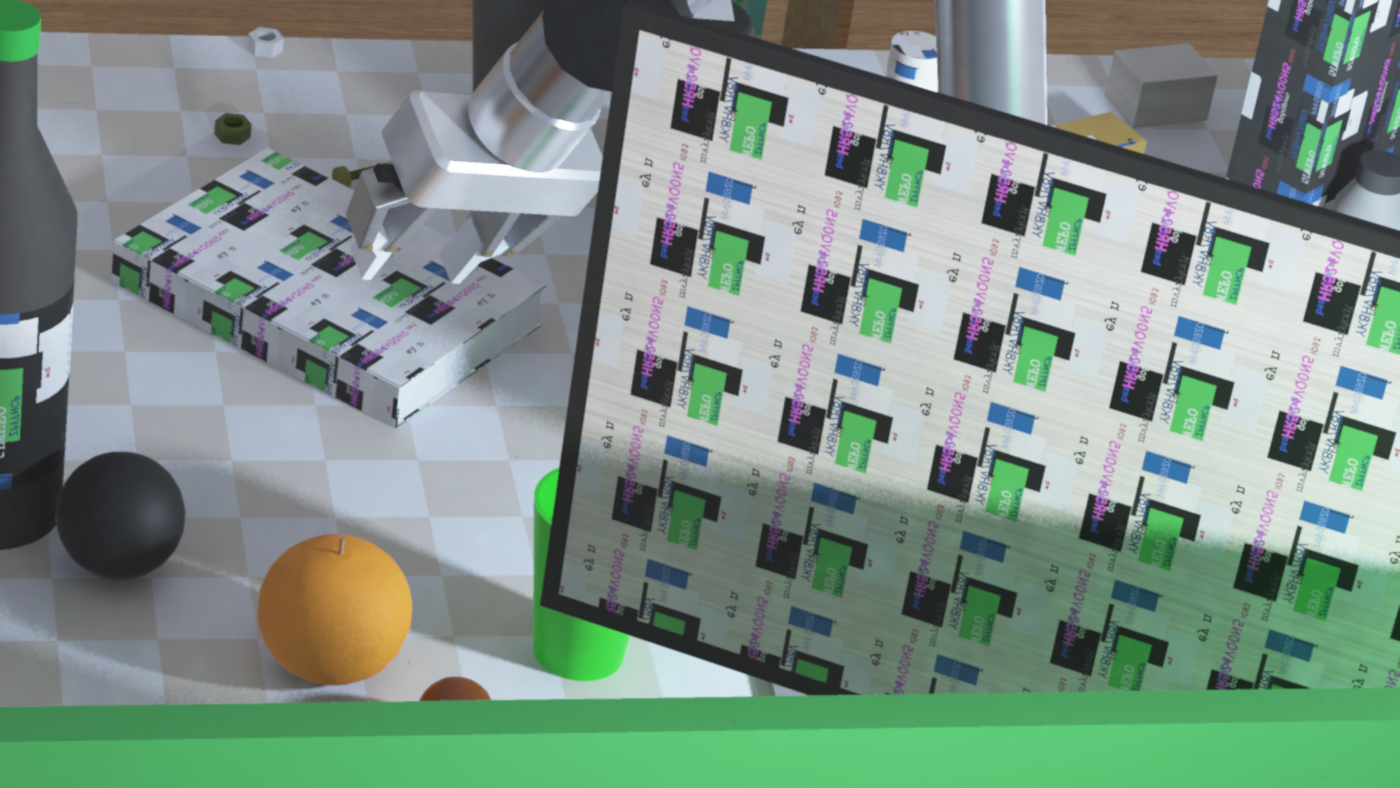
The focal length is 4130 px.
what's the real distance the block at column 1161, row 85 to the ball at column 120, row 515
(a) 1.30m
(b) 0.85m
b
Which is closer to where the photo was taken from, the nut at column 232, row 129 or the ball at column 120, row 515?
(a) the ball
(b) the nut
a
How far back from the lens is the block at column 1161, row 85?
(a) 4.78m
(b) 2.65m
b
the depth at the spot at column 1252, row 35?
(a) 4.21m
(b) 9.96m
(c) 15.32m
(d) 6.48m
a
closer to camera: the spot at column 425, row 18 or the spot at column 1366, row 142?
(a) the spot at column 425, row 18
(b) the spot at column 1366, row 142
b
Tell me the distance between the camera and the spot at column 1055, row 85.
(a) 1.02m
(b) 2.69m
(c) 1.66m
b
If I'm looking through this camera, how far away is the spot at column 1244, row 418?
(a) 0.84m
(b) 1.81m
b
